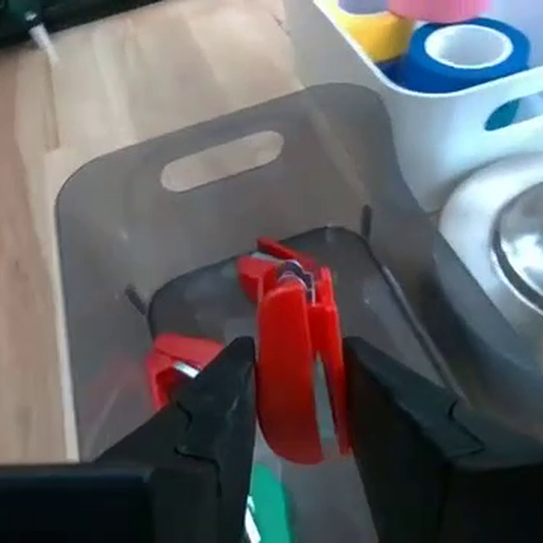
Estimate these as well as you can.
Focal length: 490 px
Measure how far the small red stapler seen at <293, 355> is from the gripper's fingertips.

0.015m

